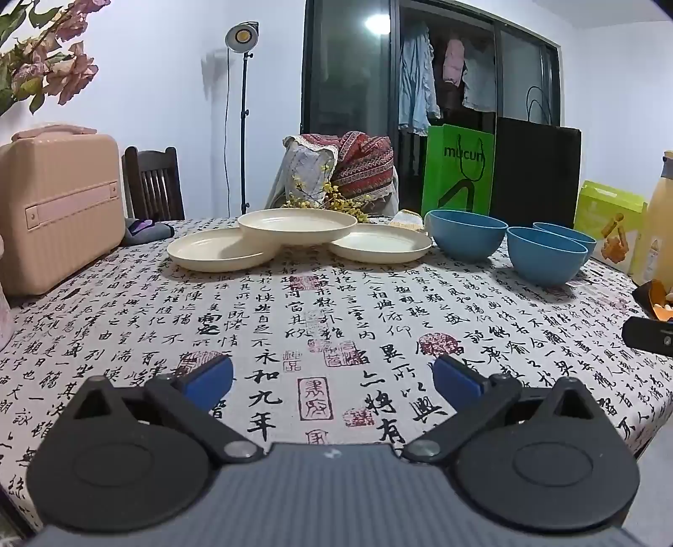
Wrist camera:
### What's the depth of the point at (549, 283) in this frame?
0.41 metres

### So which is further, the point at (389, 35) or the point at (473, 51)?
the point at (473, 51)

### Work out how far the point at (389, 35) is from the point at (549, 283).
2.35 metres

